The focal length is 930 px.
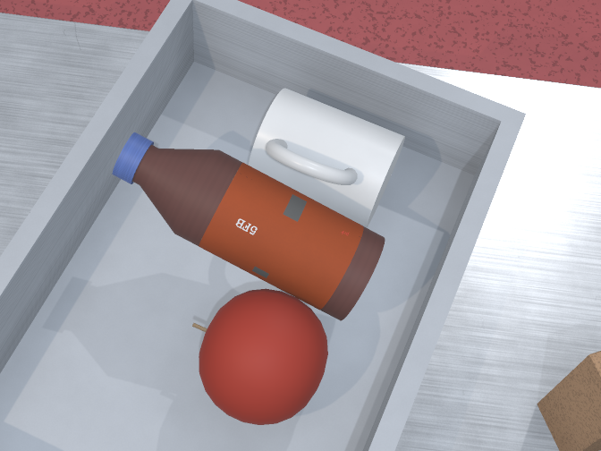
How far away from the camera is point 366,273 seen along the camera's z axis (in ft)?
1.844

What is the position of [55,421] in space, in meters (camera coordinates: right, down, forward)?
(-0.156, 0.124, 0.589)

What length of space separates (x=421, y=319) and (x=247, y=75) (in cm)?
25.4

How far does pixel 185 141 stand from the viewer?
693 millimetres

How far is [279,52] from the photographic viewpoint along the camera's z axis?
2.212 ft

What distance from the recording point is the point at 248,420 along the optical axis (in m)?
0.557

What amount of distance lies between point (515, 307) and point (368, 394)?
0.411 ft

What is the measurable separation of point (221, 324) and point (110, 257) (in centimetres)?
13.0

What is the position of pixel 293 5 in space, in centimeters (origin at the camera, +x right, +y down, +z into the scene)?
(-1.4, -44.0, 187.4)

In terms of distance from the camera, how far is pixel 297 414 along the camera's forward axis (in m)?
0.605

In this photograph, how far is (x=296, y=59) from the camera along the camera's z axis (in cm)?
67.3

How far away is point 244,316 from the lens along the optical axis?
548 mm

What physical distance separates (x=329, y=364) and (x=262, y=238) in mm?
115

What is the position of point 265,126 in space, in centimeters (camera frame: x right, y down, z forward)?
(-2.4, -6.7, 62.8)

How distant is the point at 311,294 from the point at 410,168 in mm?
172

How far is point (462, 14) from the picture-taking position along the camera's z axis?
1.899 meters

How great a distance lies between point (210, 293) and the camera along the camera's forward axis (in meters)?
0.638
